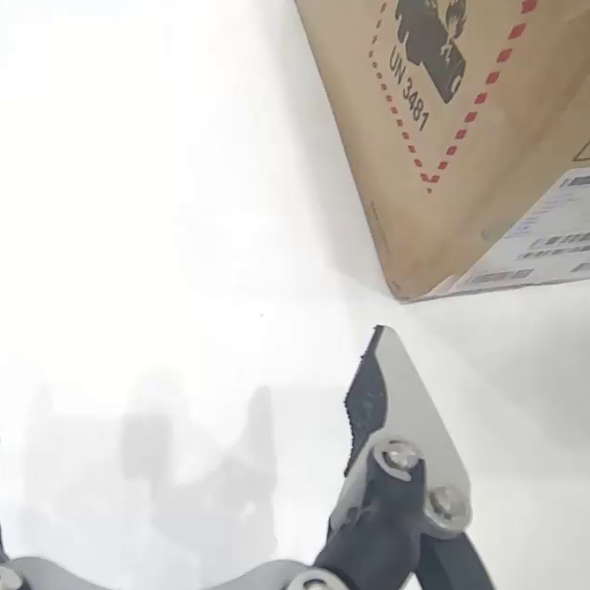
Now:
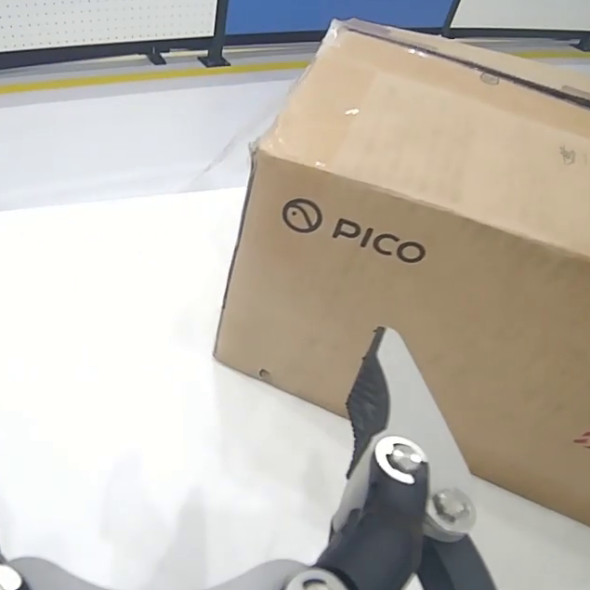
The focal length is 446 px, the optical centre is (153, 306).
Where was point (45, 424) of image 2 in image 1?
[208, 94]
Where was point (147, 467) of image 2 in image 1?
[299, 126]
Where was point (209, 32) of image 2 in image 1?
out of view
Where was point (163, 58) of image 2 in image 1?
out of view
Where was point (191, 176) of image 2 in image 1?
out of view
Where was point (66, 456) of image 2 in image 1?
[227, 116]
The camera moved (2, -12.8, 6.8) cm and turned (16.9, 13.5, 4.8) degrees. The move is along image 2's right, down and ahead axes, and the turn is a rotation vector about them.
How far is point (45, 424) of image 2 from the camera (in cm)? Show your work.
Match in image 1: (208, 94)
Lens distortion: small
Without the rotation = (208, 94) rotated by (-16.9, -13.5, -4.8) degrees = (90, 240)
Disparity in y = 240 − 424 = -184 px
Pixels from centre = 240 − 306 = -66 px
Depth = (focal length × move down − pixels from centre × move ahead) ÷ disparity = (446 × (-12.8) − (-66) × 6.8) ÷ (-184) = (-5708.8 − (-448.8)) ÷ (-184) = -5260 ÷ (-184) = 28.6 cm
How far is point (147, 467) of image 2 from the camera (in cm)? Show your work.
Match in image 1: (299, 126)
Lens distortion: small
Without the rotation = (299, 126) rotated by (-16.9, -13.5, -4.8) degrees = (174, 265)
Disparity in y = 265 − 467 = -202 px
Pixels from centre = 265 − 306 = -41 px
Depth = (focal length × move down − pixels from centre × move ahead) ÷ disparity = (446 × (-12.8) − (-41) × 6.8) ÷ (-202) = (-5708.8 − (-278.8)) ÷ (-202) = -5430 ÷ (-202) = 26.9 cm
